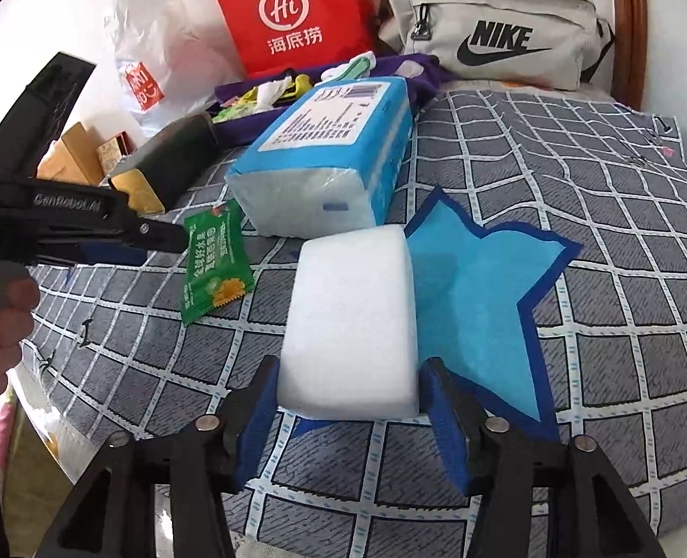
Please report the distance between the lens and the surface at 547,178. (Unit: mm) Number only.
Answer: 178
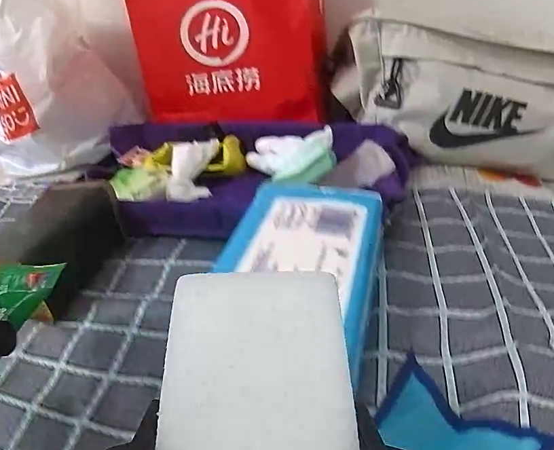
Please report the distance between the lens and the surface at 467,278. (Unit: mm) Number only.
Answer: 292
